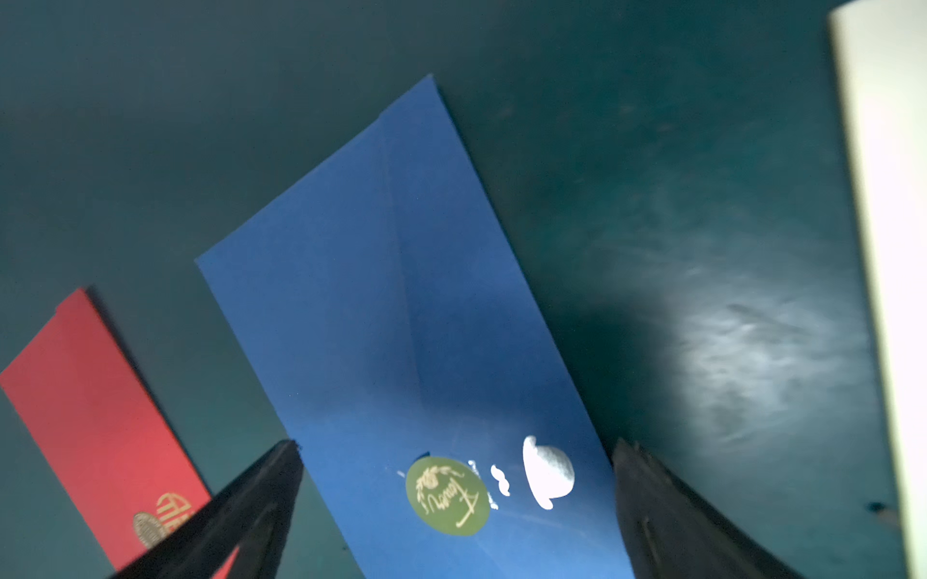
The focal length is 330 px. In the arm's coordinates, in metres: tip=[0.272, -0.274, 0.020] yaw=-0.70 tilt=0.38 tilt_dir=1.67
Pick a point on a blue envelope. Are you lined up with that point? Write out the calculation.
Blue envelope: at (372, 292)
Spot straight below the gripper: (469, 435)
Gap right in the image ≈ -0.032 m
Gap up in the image ≈ 0.043 m
Image right, in the arm's axes = (cos(yaw), sin(yaw)) = (cos(-0.70), sin(-0.70)) = (0.765, -0.644)
Image up, in the arm's axes = (-sin(yaw), cos(yaw)) = (0.644, 0.765)
Move = gap right × image right + gap up × image up = -0.032 × (0.765, -0.644) + 0.043 × (0.644, 0.765) = (0.003, 0.054) m
Goal = tip + move = (0.272, -0.274) + (0.003, 0.054) = (0.275, -0.220) m
Distance to move = √(0.003² + 0.054²) = 0.054 m
Lined up (within 0.02 m)? 0.054 ≥ 0.02, so no
